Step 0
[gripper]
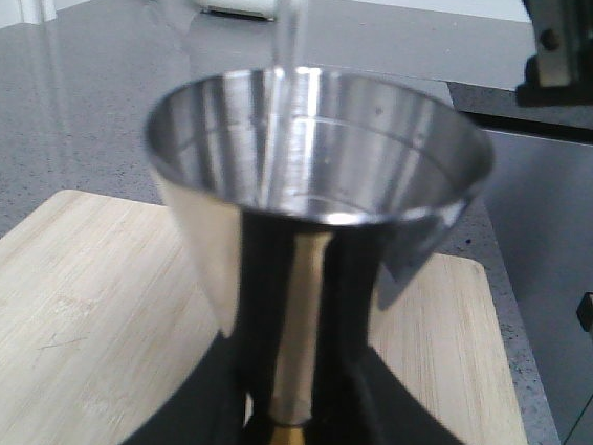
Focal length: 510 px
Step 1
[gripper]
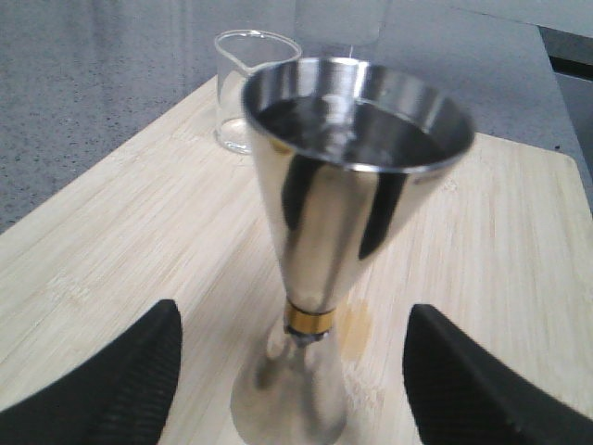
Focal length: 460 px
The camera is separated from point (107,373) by 3.1 inches.
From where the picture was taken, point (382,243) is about 3.9 inches away.
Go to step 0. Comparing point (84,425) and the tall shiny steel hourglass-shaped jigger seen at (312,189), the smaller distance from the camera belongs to the tall shiny steel hourglass-shaped jigger seen at (312,189).
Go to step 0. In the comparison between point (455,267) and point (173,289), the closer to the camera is point (173,289).
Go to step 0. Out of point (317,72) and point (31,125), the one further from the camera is point (31,125).
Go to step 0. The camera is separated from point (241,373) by 3.4 inches.
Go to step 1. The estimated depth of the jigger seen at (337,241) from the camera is 3.7 inches.
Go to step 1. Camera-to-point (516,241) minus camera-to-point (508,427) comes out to 7.1 inches.
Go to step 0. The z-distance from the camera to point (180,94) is 3.9 inches.
